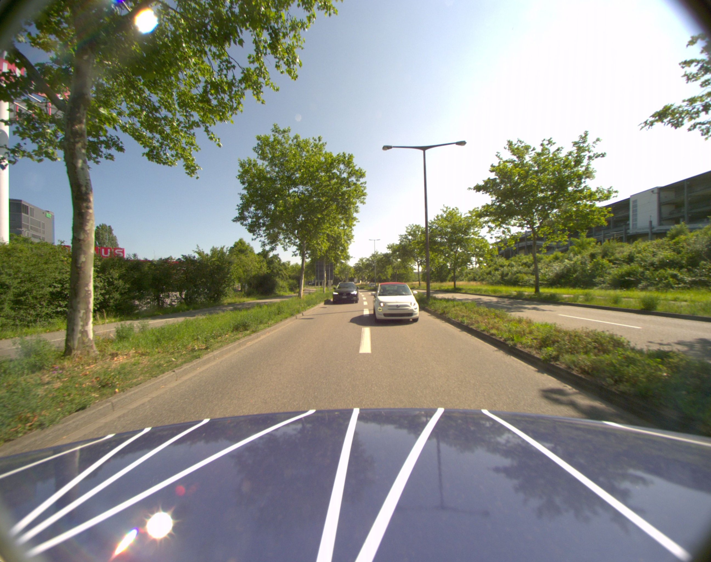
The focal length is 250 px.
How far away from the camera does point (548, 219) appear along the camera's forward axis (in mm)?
18640

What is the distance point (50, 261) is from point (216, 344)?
8811 millimetres

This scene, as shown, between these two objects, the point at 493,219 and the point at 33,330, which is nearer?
the point at 33,330

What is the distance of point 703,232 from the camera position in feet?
72.4

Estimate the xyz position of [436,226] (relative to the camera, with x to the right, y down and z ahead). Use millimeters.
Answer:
(10845, -7815, 34181)

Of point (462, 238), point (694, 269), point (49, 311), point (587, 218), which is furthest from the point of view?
point (462, 238)

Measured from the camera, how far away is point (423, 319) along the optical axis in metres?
10.4

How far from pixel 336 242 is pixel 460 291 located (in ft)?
51.4

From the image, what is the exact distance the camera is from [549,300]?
15221 millimetres

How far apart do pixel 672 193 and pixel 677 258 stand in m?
57.7

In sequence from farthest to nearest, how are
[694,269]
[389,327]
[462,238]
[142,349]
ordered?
[462,238]
[694,269]
[389,327]
[142,349]

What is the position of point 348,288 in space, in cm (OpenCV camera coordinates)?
(-74, 44, 2182)

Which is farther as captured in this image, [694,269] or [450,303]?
[694,269]

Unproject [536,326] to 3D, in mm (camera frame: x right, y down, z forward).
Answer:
(6058, 1436, 8434)

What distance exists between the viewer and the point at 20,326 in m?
8.64

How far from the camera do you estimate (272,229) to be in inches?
737

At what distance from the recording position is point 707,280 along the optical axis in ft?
58.7

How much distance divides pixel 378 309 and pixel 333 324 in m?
1.94

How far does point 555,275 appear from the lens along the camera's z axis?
109 ft

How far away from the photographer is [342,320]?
1099cm

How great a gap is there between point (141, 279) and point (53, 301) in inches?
131

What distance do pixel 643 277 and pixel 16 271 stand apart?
130 feet

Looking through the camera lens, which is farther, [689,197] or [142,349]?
[689,197]
